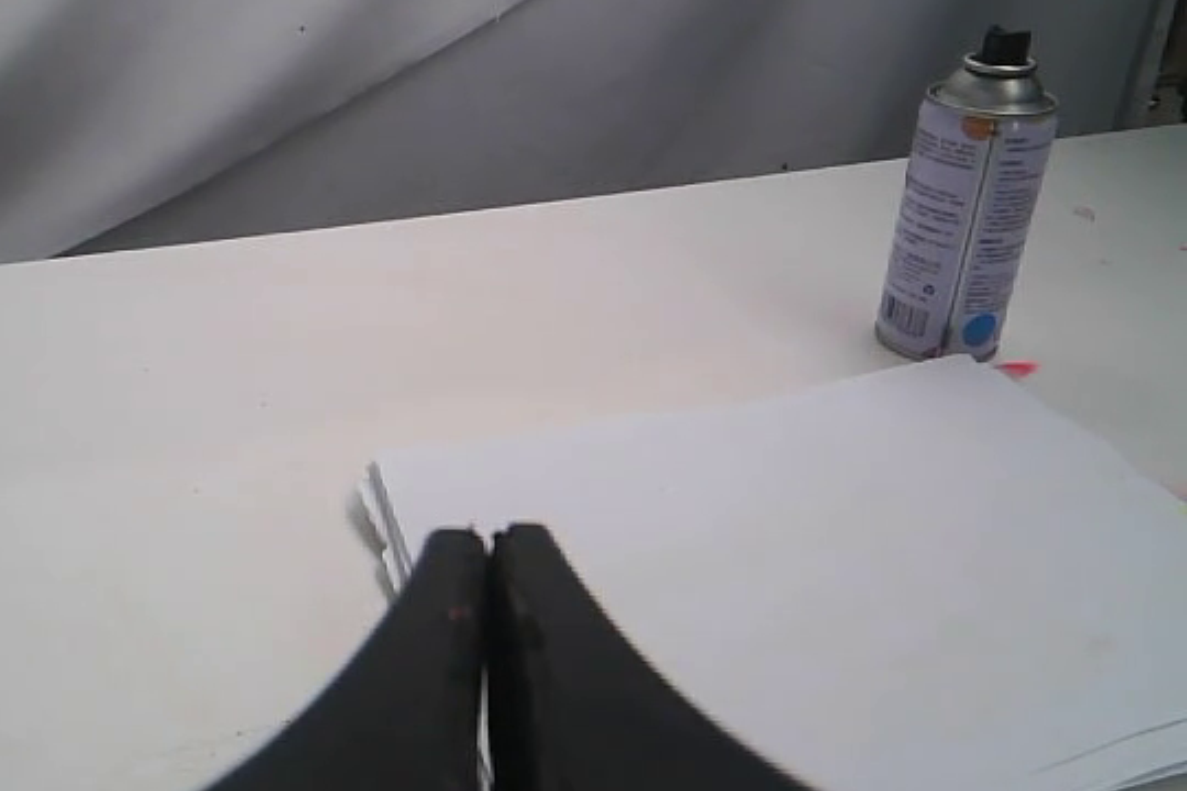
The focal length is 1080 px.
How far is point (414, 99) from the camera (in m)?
1.018
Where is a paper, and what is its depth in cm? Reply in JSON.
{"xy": [814, 565], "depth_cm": 42.0}
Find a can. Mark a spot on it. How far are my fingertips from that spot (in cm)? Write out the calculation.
Where the fingertips would meet: at (494, 648), depth ≈ 12.0 cm
Can: at (968, 205), depth ≈ 52.6 cm
Forward = object depth - fingertip depth = 52.6 - 12.0 = 40.6 cm
Right of the fingertips ≈ 23.4 cm
Down from the fingertips ≈ -10.7 cm
Total distance = sqrt(forward^2 + right^2 + down^2) = sqrt(40.6^2 + 23.4^2 + (-10.7)^2) = 48.1 cm
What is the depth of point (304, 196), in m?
1.021
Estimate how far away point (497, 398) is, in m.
0.535
